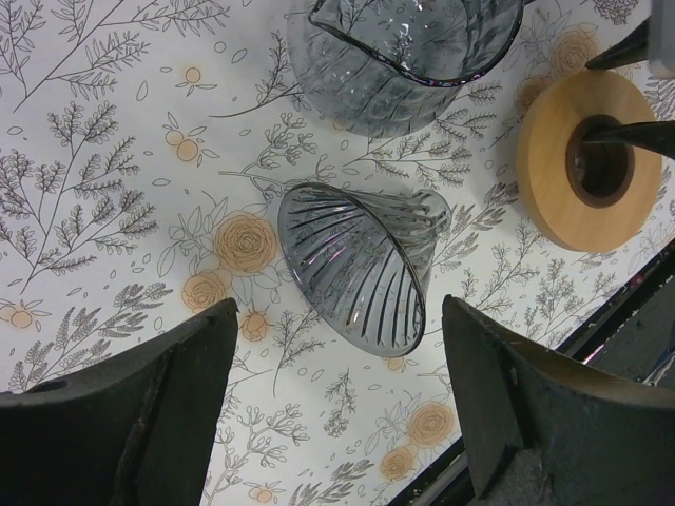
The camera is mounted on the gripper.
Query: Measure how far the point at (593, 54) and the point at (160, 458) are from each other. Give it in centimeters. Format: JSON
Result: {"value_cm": 35.1}
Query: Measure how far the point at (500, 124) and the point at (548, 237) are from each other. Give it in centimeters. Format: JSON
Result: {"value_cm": 8.5}
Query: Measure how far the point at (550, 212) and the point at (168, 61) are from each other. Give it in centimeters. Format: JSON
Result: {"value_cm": 24.6}
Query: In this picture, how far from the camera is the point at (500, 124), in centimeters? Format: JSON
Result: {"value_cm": 28.6}
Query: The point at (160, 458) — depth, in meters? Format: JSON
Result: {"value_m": 0.087}
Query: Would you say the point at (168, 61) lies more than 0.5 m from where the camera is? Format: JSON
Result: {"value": false}
